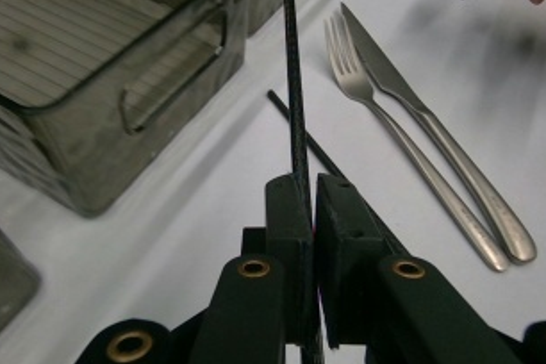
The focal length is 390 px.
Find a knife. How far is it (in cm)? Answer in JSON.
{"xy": [507, 229], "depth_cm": 21.3}
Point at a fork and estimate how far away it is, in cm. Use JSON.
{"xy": [352, 79], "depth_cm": 27.0}
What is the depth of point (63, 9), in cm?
27.5
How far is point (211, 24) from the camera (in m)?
0.203
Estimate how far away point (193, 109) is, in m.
0.231
